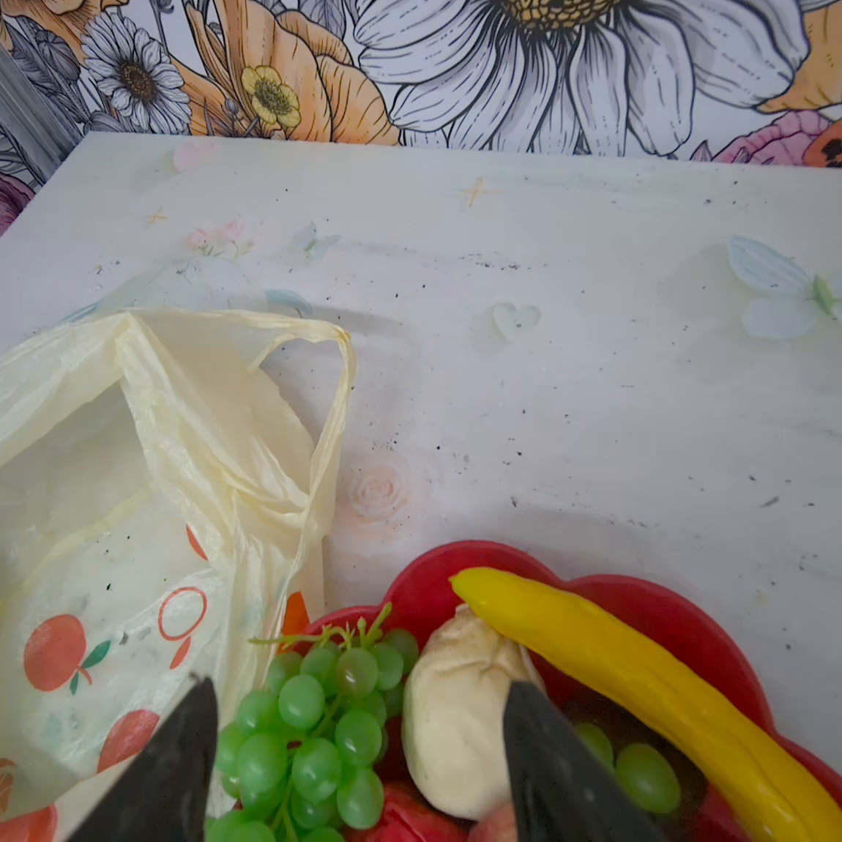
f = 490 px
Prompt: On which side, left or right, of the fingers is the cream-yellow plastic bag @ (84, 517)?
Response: The cream-yellow plastic bag @ (84, 517) is positioned to the gripper's left.

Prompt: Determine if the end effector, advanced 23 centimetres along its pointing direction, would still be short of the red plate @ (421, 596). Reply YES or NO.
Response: NO

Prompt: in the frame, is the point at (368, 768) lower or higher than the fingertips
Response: The point at (368, 768) is lower in the frame.

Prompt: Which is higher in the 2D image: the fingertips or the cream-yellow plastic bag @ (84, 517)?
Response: The cream-yellow plastic bag @ (84, 517) is higher in the 2D image.

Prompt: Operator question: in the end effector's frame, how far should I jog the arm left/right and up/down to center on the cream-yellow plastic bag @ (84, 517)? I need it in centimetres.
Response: In the tool frame, pointing the fingers straight at the cream-yellow plastic bag @ (84, 517) calls for a shift of 20.2 centimetres left and 13.2 centimetres down.

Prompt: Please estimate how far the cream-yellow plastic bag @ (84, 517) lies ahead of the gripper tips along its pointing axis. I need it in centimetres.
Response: Projected onto the approach axis, the distance from the fingertips to the cream-yellow plastic bag @ (84, 517) comes to 24.1 centimetres.

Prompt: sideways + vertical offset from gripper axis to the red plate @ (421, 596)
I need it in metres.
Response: To line the gripper up with the red plate @ (421, 596) in its own frame, it should move 0.033 metres right and 0.094 metres down.

